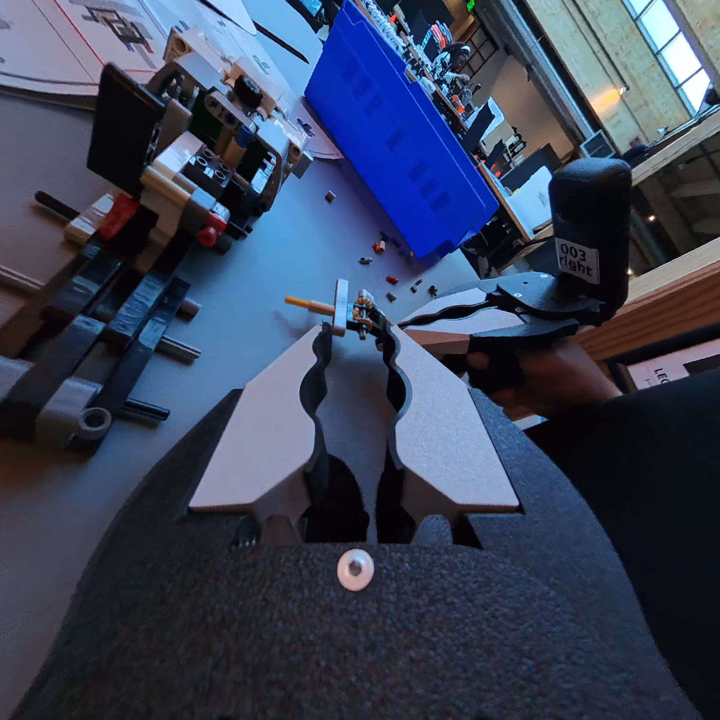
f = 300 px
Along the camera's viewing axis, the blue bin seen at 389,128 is 36.4 centimeters out.
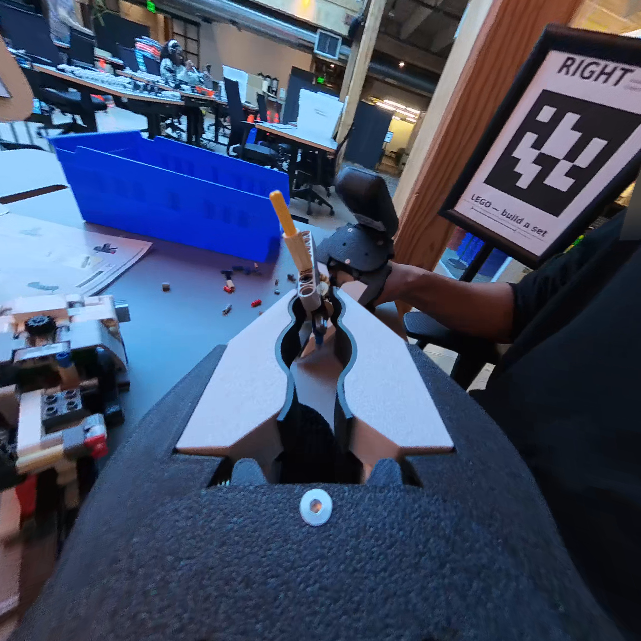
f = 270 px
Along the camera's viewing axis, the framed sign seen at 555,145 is 45.7 centimeters out.
